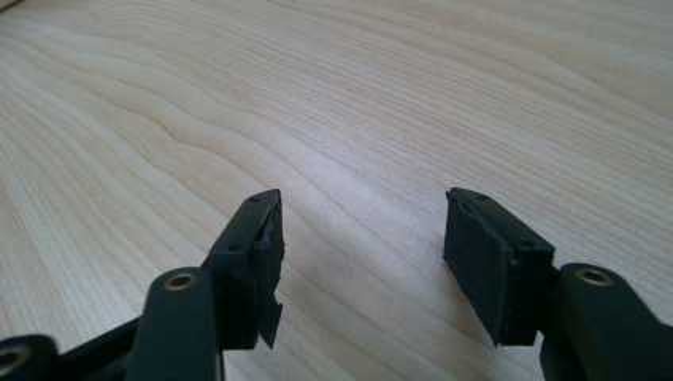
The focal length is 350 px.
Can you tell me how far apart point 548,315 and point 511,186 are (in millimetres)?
67

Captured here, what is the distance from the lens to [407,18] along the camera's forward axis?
0.184m

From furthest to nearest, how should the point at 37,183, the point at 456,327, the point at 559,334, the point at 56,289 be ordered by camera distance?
1. the point at 37,183
2. the point at 56,289
3. the point at 456,327
4. the point at 559,334

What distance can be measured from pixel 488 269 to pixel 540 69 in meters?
0.118

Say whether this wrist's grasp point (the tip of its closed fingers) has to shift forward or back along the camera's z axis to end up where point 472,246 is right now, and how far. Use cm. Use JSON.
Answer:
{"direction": "back", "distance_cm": 3.3}

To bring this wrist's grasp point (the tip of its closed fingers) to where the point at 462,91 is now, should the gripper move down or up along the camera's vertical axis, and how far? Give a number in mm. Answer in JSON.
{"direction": "up", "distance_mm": 50}

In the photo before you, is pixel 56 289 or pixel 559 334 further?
pixel 56 289

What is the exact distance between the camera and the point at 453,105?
0.479ft

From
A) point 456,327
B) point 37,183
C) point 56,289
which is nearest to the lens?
point 456,327

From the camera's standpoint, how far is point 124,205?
14.4 centimetres

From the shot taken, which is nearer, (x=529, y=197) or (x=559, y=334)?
(x=559, y=334)

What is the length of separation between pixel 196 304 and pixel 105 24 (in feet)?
0.858

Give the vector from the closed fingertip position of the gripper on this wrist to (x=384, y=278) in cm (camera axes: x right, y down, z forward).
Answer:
(0.7, 2.2, -0.2)

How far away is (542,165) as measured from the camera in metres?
0.125

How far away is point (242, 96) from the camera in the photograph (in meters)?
0.171

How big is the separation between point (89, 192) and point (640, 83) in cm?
23.5

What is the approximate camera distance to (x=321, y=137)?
0.484 ft

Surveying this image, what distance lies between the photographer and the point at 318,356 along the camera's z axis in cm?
10.1

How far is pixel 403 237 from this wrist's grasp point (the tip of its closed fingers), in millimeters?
18

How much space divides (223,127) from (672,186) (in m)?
0.172

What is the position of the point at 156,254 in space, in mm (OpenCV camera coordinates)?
(-67, 24, 129)

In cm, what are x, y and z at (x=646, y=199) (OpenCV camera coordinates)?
(10.2, 0.3, 11.2)

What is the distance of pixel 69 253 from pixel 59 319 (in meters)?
0.027

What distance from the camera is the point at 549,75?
0.481 feet

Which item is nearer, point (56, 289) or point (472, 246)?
point (472, 246)

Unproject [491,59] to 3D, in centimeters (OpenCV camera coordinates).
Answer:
(7.1, -6.0, 15.7)

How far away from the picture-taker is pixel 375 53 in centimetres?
17.2
